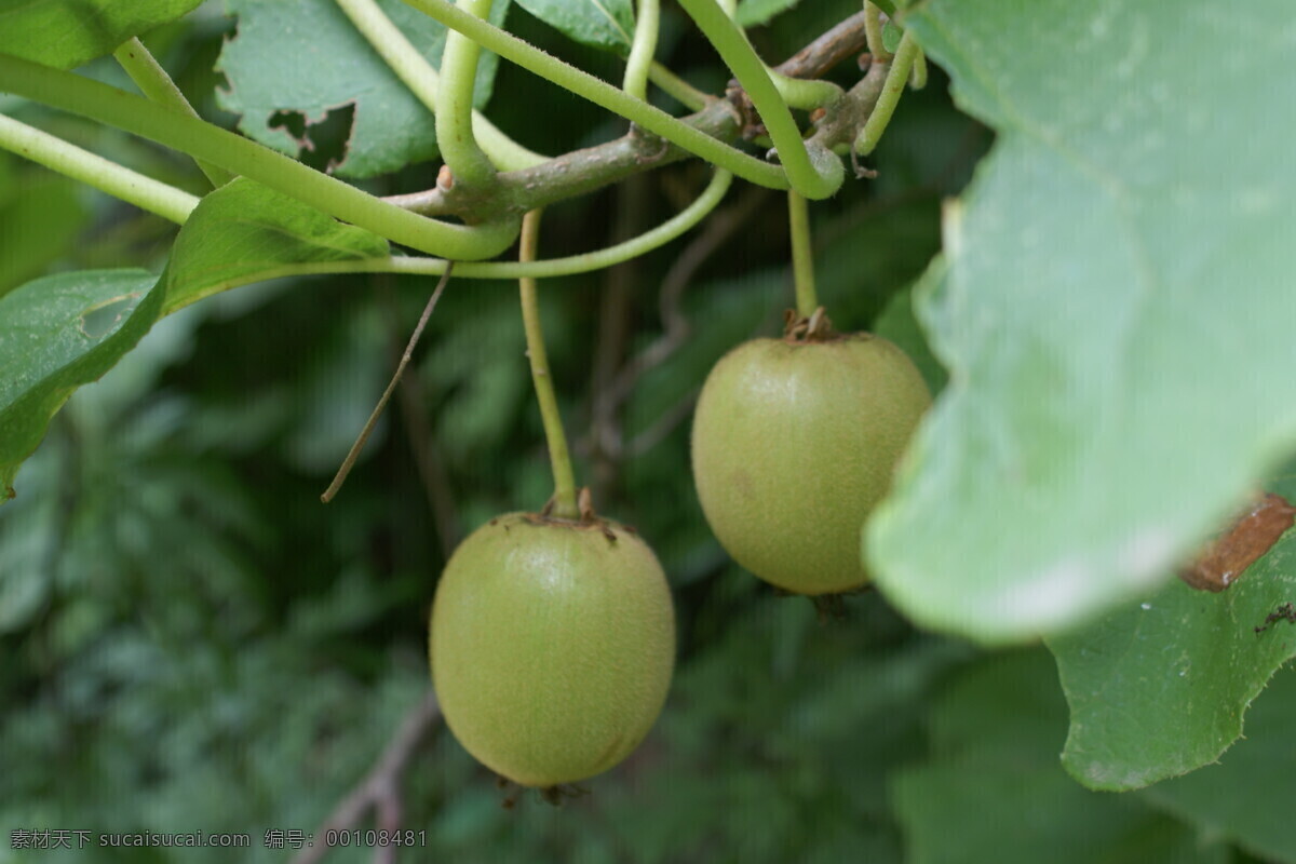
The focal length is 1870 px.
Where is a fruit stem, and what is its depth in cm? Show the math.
Location: (545, 381)
Endpoints: (523, 218), (566, 518)
Span in the image = √((566 − 523)² + (518 − 218)²) = 303 px
Real span ≈ 5.6 cm
Depth = focal length × real span ÷ span in the image = 1870 × 5.6 ÷ 303 = 34.6 cm
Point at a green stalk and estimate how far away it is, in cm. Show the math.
Location: (503, 267)
Endpoints: (164, 310), (717, 205)
Span in the image = √((717 − 164)² + (310 − 205)²) = 563 px
Real span ≈ 9.2 cm
Depth = focal length × real span ÷ span in the image = 1870 × 9.2 ÷ 563 = 30.6 cm
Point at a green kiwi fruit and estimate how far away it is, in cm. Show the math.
Location: (551, 645)
Endpoints: (543, 785), (558, 521)
Span in the image = √((558 − 543)² + (785 − 521)²) = 264 px
Real span ≈ 4.6 cm
Depth = focal length × real span ÷ span in the image = 1870 × 4.6 ÷ 264 = 32.6 cm
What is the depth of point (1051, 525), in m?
0.192
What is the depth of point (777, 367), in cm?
32.5
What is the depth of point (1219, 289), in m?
0.199
